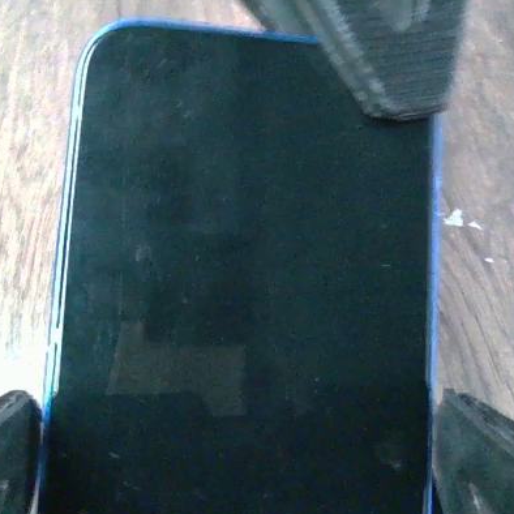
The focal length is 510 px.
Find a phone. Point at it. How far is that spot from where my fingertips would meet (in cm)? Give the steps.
Where the fingertips would meet: pixel (239, 423), depth ≈ 9.5 cm
Phone: pixel (240, 377), depth ≈ 9.2 cm
Ahead = object depth - fingertip depth = 9.2 - 9.5 = -0.3 cm
Right of the fingertips ≈ 0.0 cm
Down from the fingertips ≈ -0.9 cm
Straight-line distance = √(ahead² + right² + down²) = √((-0.3)² + 0.0² + (-0.9)²) = 0.9 cm
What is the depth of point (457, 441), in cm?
8.9
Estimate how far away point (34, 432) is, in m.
0.09
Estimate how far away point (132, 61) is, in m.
0.10
